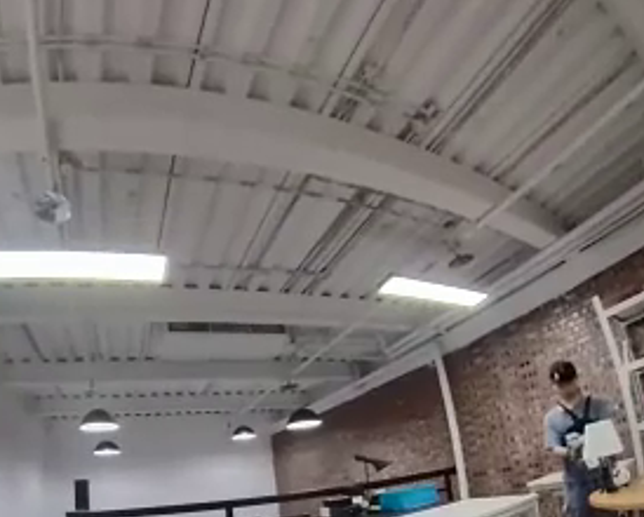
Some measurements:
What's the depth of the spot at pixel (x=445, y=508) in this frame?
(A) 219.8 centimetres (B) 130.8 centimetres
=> (A) 219.8 centimetres
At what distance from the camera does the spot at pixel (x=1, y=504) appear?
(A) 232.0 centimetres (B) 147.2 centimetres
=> (A) 232.0 centimetres
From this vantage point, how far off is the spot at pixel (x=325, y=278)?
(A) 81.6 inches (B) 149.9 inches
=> (B) 149.9 inches
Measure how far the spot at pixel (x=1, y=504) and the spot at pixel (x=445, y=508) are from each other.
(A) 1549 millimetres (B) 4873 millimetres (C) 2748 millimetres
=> (B) 4873 millimetres
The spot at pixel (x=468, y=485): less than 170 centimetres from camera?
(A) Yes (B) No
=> (B) No
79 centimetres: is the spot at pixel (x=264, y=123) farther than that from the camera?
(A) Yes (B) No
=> (A) Yes
